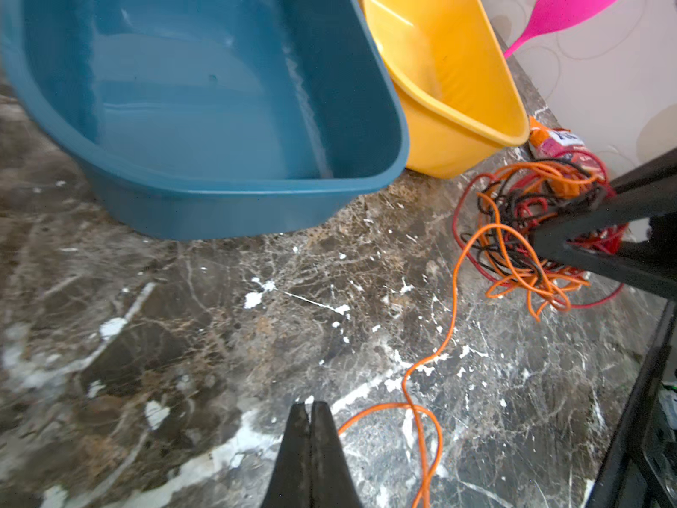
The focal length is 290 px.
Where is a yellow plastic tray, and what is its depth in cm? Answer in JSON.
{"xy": [435, 38], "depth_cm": 33.4}
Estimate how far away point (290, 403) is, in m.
0.14
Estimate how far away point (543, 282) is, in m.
0.17
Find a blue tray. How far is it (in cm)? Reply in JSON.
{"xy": [224, 113], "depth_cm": 18.6}
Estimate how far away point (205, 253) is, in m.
0.15
